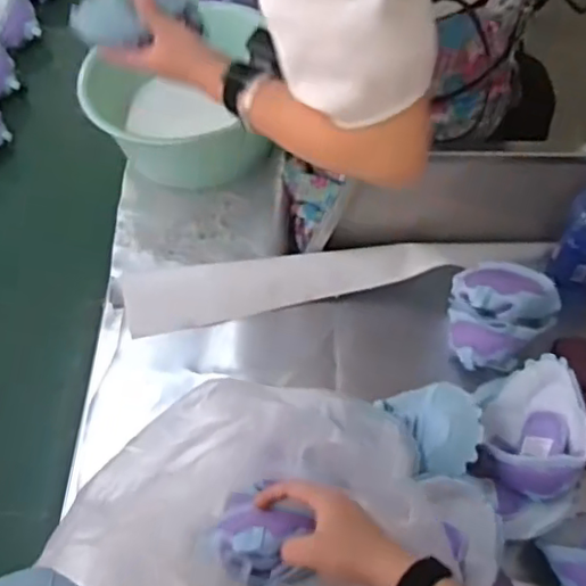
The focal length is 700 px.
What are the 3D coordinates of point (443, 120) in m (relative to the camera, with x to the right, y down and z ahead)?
(0.173, -0.197, 0.834)

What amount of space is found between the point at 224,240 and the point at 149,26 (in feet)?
1.046

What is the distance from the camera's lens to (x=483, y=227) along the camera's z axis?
0.899 meters

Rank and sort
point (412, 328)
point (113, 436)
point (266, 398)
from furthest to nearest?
point (412, 328) → point (113, 436) → point (266, 398)

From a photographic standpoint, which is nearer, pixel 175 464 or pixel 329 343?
pixel 175 464

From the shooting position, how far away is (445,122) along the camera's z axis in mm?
836

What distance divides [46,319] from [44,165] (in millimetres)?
271

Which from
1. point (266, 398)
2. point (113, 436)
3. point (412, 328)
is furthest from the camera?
point (412, 328)

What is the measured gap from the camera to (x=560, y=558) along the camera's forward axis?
0.652 meters

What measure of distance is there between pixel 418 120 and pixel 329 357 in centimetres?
32.7

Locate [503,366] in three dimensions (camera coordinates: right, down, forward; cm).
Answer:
(25.6, 9.1, 84.4)

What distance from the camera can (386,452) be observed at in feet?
2.275

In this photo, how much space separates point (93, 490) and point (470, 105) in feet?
1.938

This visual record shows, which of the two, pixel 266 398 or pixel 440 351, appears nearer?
pixel 266 398

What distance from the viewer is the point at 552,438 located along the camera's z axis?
698 millimetres

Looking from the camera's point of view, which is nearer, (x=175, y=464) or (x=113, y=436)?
(x=175, y=464)

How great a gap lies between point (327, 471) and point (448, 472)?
0.412 ft

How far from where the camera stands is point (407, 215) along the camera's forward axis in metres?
0.890

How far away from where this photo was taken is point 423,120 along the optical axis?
67.2cm

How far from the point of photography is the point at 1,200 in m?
1.180

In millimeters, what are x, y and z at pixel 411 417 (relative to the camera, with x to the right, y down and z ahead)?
(127, 133, 738)

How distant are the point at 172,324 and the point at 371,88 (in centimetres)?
45.2

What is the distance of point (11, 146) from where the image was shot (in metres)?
1.212
